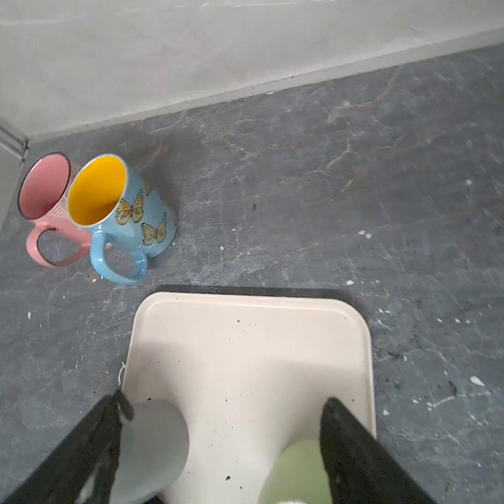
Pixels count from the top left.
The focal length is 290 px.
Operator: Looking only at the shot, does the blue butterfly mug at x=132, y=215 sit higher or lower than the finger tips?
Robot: Higher
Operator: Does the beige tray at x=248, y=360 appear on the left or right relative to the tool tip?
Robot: Right
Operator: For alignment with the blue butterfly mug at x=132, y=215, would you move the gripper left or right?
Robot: Left
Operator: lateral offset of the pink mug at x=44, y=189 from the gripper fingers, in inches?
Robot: Left: 9in
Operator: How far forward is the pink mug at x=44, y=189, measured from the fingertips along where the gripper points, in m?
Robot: Around 0.32m
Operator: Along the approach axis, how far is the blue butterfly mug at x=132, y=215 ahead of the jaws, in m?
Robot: Around 0.24m
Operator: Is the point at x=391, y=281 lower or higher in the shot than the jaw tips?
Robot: Higher
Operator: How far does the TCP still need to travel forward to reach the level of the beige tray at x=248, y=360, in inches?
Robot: Around 7in
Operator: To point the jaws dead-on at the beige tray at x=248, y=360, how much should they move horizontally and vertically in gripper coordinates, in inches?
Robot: Right: 1in and down: 6in
